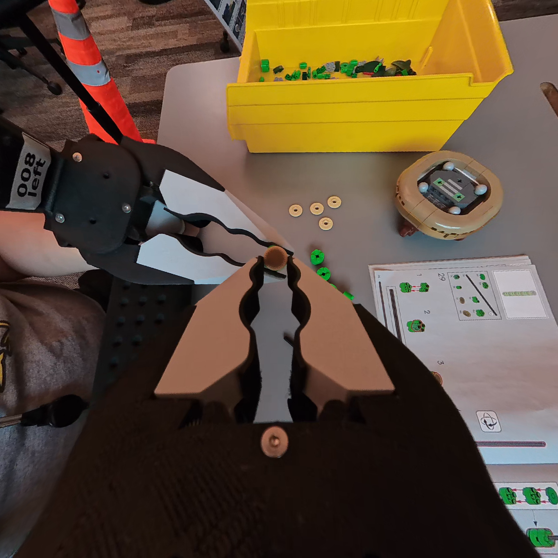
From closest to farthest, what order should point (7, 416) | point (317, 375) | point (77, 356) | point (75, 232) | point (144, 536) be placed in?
point (144, 536) → point (317, 375) → point (75, 232) → point (7, 416) → point (77, 356)

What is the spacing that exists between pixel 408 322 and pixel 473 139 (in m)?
0.281

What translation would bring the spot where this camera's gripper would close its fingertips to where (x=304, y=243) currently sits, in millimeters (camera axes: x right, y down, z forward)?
(34, -32, 142)

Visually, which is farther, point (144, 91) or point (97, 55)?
point (144, 91)

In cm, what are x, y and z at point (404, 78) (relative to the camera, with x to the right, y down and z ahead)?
(12.3, -19.7, 23.0)

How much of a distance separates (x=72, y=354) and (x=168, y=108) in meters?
0.395

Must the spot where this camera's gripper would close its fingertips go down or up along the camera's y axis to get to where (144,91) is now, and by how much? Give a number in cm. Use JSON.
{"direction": "up", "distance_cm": 116.7}

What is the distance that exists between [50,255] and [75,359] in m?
0.134

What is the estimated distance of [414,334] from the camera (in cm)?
24.9

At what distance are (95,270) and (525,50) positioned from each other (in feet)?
2.694

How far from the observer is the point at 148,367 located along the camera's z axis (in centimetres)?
7.1

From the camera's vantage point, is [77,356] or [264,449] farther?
[77,356]

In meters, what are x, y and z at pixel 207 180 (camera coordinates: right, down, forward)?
(-0.048, -0.066, 0.156)

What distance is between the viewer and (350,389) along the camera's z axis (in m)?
0.064

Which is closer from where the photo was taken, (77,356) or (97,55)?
(77,356)

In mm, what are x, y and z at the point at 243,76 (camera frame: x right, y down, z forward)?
(-50, -283, 328)

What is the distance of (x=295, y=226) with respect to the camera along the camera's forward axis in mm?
303

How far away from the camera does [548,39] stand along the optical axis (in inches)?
14.64

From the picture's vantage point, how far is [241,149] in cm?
35.1

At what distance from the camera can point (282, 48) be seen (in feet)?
1.224

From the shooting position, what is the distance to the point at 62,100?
152.4cm

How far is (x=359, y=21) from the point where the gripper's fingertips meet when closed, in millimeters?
423

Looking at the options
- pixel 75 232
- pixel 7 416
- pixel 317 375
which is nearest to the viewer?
pixel 317 375

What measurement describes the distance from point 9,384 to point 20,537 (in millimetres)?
153

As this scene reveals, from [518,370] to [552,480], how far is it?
87 mm

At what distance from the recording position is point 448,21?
31.6 centimetres

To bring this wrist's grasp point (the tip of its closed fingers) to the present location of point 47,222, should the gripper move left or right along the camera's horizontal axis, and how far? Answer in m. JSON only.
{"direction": "left", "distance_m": 0.149}
